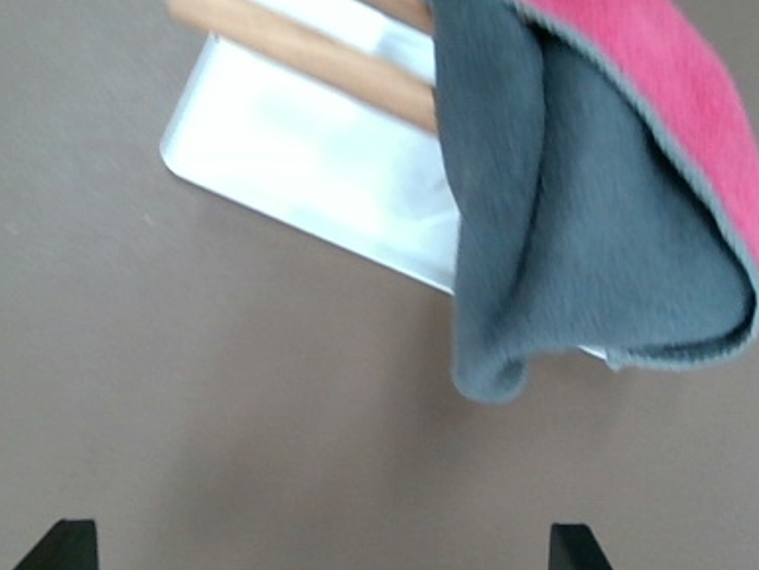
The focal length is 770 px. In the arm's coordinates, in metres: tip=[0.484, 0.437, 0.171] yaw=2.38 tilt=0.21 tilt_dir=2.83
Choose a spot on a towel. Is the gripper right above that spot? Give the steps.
Towel: pixel (588, 202)
Where the gripper would land: (279, 394)
Offset right in the image: about 0.075 m
Offset up in the image: about 0.073 m
Image right, in the arm's axes = (cos(yaw), sin(yaw)) = (cos(2.38), sin(2.38)) = (-0.724, 0.690)
Image up, in the arm's axes = (-sin(yaw), cos(yaw)) = (-0.690, -0.724)
Move = offset right * image right + offset up * image up = 0.075 * (-0.724, 0.690) + 0.073 * (-0.690, -0.724) = (-0.105, -0.001) m
Target = tip + move = (0.484, 0.437) + (-0.105, -0.001) = (0.379, 0.436) m
Length of the move = sqrt((-0.105)^2 + (-0.001)^2) = 0.105 m
Lined up (within 0.02 m)? 0.105 >= 0.02, so no
